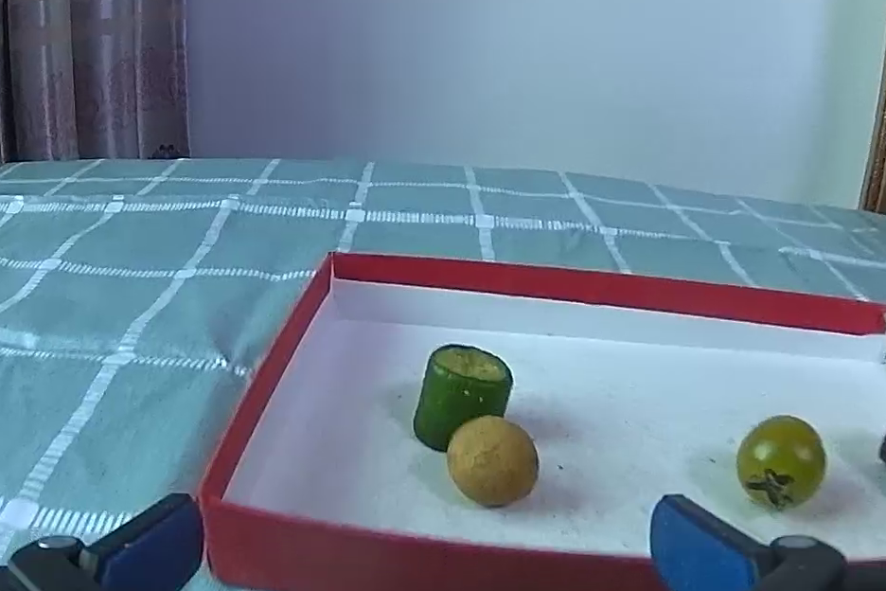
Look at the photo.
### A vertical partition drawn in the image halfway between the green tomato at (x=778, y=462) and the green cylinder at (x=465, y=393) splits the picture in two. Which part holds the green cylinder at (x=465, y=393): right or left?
Left.

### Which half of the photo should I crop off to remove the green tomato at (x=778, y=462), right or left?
Right.

